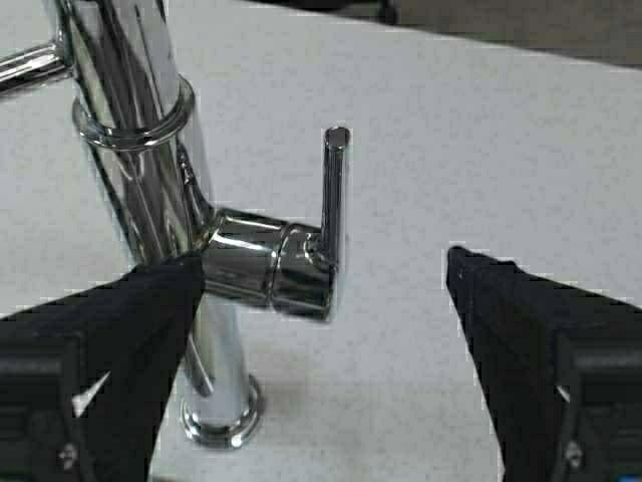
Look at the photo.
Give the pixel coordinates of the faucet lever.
(333,196)
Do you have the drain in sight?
no
